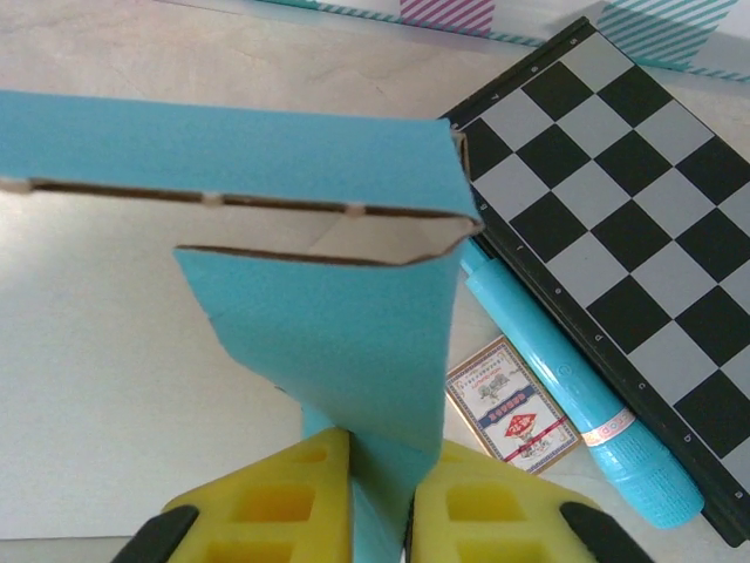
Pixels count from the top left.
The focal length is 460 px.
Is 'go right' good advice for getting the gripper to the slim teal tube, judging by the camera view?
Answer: Yes
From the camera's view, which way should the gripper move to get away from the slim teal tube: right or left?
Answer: Left
